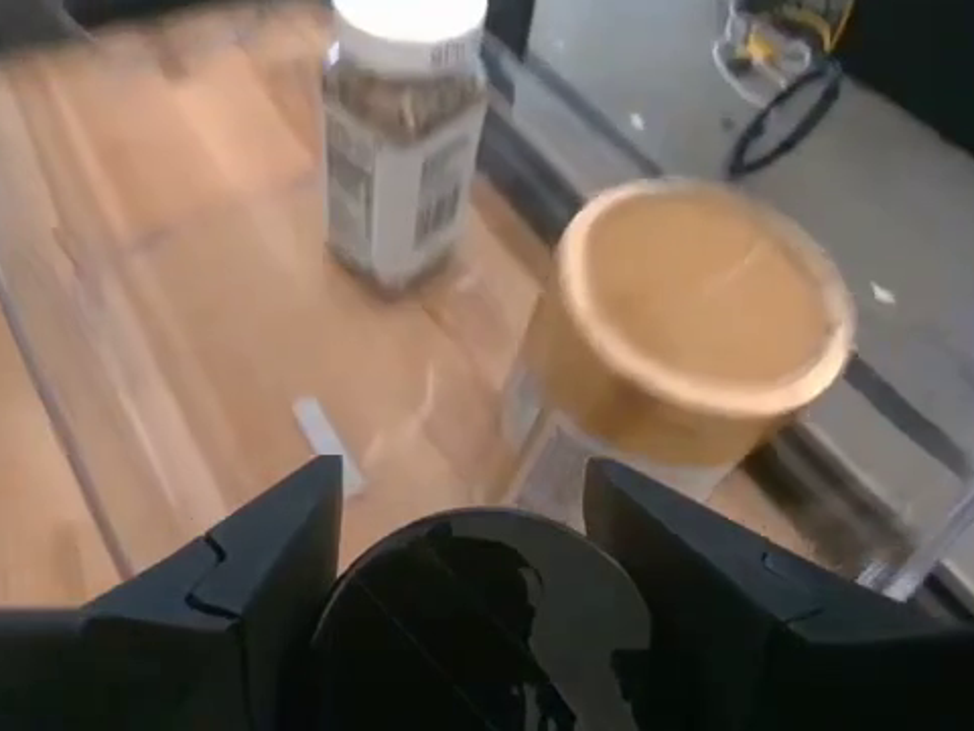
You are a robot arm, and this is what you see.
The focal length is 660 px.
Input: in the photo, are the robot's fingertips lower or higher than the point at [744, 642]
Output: higher
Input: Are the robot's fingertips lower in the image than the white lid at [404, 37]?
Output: yes
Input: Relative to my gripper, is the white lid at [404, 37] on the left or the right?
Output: left
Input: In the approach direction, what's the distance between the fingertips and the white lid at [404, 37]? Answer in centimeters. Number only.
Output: 10
